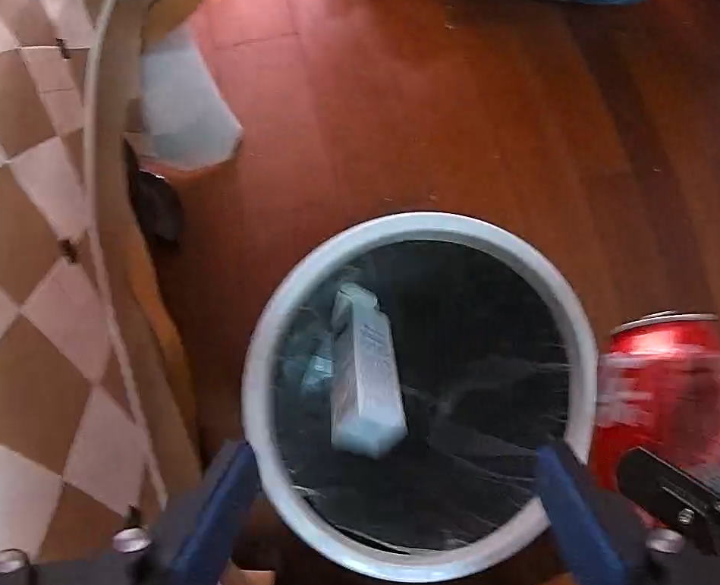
Could you estimate how far point (72, 172) is from the camera?
[A] 0.095 metres
[B] 0.198 metres
[C] 0.413 metres
[D] 0.046 metres
Answer: B
Need depth of point (194, 503) from the camera.
[A] 0.145 metres
[B] 0.088 metres
Answer: B
More than 1 metre between the camera and point (240, 33)?
[A] Yes
[B] No
Answer: B
Looking at this photo, what's the depth of point (677, 41)?
[A] 0.512 metres
[B] 0.767 metres
[C] 0.342 metres
[D] 1.148 metres
Answer: B
I wonder if point (118, 576) is further away from the camera than point (554, 221).
[A] No
[B] Yes
Answer: A
From this vantage point, how far off is point (397, 48)?
[A] 0.307 metres
[B] 1.325 metres
[C] 2.753 metres
[D] 0.638 metres
Answer: D
dist point (118, 576) to point (194, 503)?
[A] 0.012 metres
[B] 0.027 metres
Answer: B
